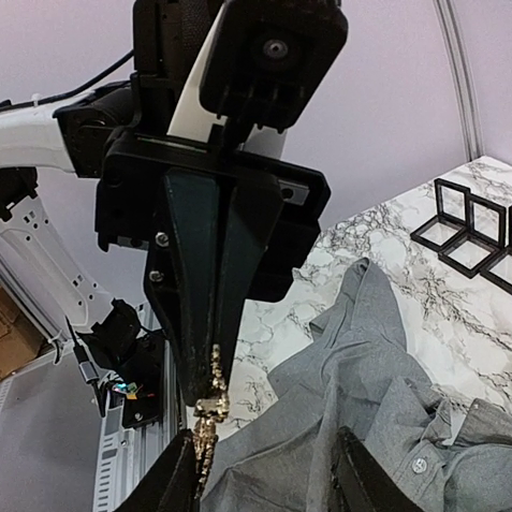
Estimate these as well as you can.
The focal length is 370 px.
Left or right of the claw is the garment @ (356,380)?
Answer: Right.
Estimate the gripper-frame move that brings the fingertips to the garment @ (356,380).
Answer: Right 10.2 cm, down 18.1 cm and forward 20.9 cm.
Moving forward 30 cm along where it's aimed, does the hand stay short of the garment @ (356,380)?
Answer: No.
